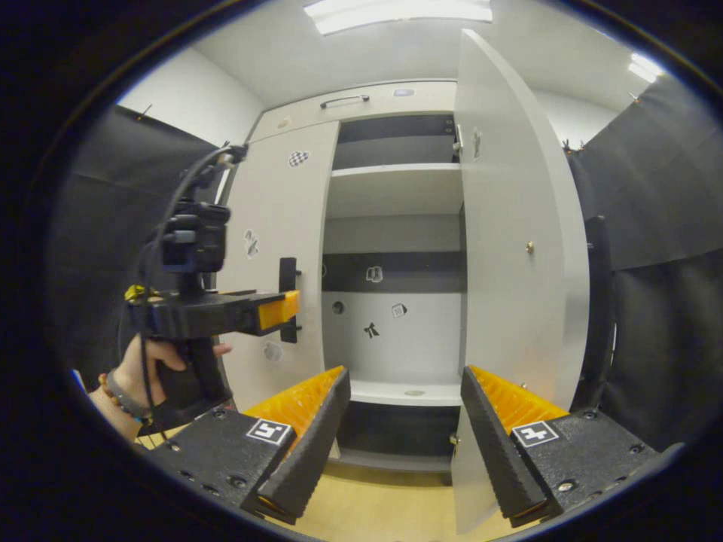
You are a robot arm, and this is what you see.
How far does the camera sit from the surface at column 544, row 238?
Answer: 101 mm
I'm checking: the surface at column 470, row 174 further than 500 mm from the camera? Reply YES or NO.
Answer: NO
For this image, determine the depth of the surface at column 477, row 150.
Answer: 245 mm
How far off is the surface at column 573, row 394 from the surface at column 477, row 150?
Answer: 306 mm
What's the camera depth reading for the surface at column 318, row 424?
Answer: 84 mm
